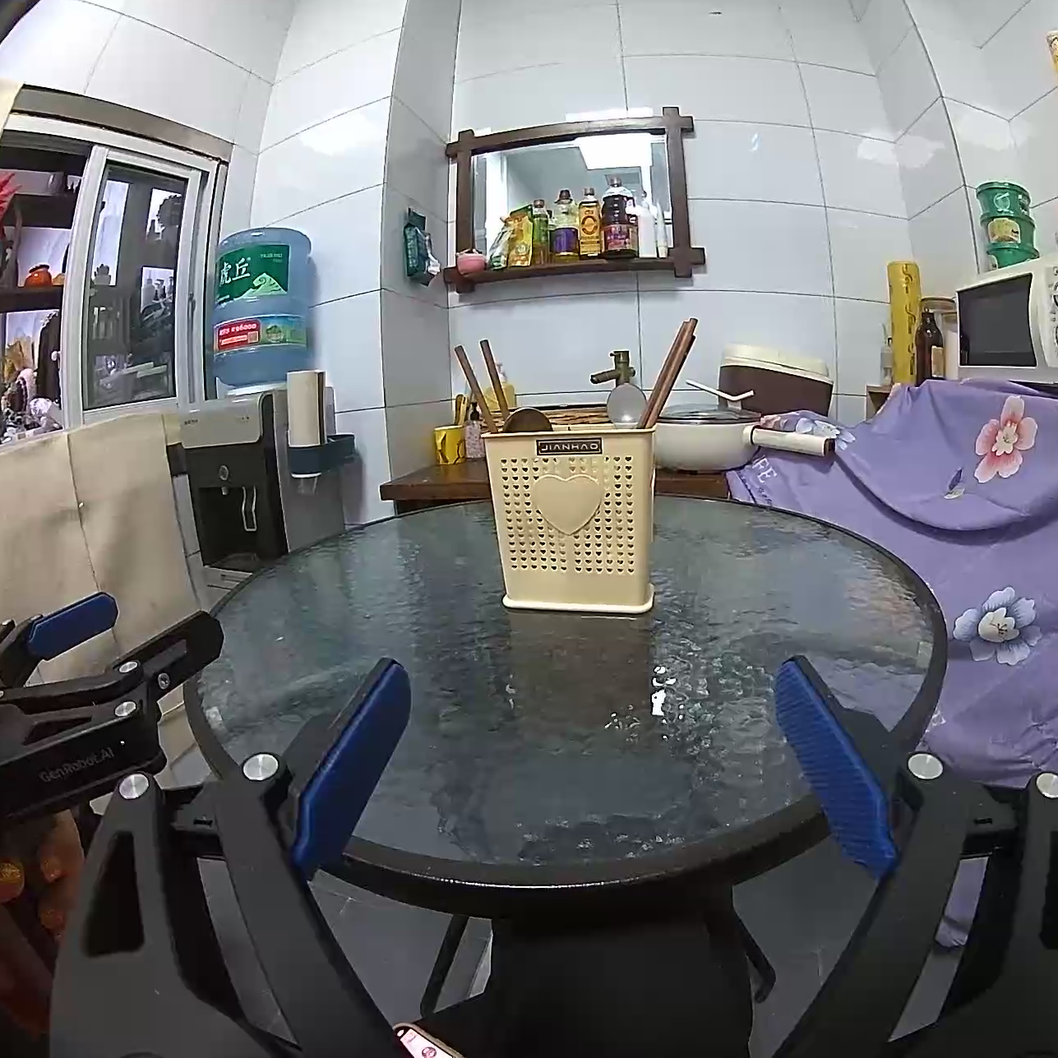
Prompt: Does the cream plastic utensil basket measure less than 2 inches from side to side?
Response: No

